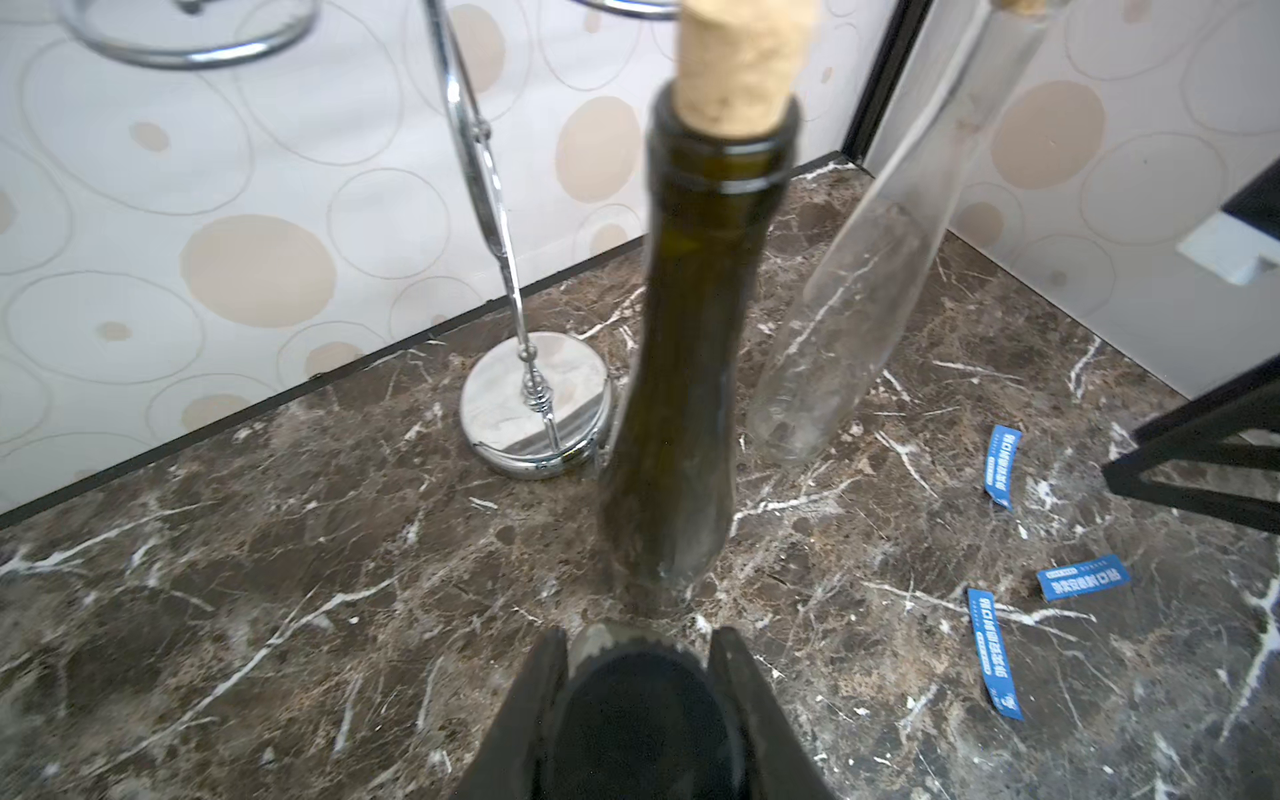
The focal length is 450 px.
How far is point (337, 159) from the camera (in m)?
0.361
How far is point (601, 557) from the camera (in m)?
0.361
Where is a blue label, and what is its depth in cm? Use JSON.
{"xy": [989, 637], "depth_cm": 33.3}
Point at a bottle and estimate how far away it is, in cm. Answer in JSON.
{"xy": [851, 309], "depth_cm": 26.7}
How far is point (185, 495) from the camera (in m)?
0.386
